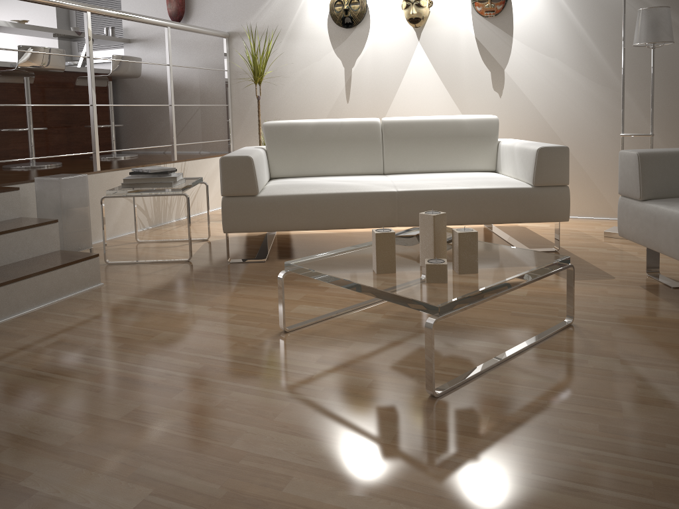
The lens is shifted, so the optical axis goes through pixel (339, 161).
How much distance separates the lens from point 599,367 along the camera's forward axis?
67.9 inches

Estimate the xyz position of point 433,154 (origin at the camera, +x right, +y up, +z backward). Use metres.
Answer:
(0.57, 0.05, -3.53)

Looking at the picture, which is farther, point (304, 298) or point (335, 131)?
point (335, 131)

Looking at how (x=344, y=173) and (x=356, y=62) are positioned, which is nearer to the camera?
(x=344, y=173)

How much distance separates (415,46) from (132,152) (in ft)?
9.53

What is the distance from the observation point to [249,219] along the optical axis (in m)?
2.91

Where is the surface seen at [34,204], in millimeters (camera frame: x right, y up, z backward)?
(-1713, -240, -3257)

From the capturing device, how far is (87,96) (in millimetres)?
5203

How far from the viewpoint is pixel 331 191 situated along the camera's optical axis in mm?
2941

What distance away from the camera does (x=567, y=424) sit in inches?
55.9

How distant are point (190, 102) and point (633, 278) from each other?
389 centimetres

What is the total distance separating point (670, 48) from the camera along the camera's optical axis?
3720 millimetres

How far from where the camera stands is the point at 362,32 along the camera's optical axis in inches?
178

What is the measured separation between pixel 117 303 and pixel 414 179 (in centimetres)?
161

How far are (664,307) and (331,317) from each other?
1276mm

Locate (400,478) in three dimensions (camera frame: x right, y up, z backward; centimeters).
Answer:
(13, -67, -123)

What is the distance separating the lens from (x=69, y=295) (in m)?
2.56

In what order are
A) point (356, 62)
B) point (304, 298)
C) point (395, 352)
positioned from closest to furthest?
1. point (395, 352)
2. point (304, 298)
3. point (356, 62)

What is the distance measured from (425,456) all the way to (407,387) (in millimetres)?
332

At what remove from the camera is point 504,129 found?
417 cm

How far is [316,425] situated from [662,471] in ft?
2.53

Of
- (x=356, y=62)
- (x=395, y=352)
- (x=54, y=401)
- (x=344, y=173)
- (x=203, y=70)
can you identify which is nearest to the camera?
(x=54, y=401)
